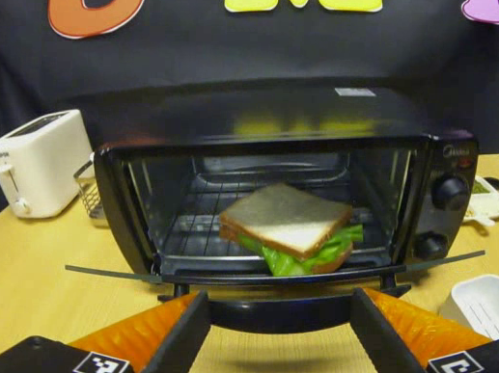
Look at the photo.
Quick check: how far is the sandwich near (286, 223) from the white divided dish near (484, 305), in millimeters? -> Close to 235 millimeters.
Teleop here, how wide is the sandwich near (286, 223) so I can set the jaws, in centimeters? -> Just about 13.4 centimeters.
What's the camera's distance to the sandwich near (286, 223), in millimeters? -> The camera is 284 millimeters from the sandwich near (286, 223).
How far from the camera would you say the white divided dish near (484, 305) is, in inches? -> The camera is 9.4 inches from the white divided dish near (484, 305).
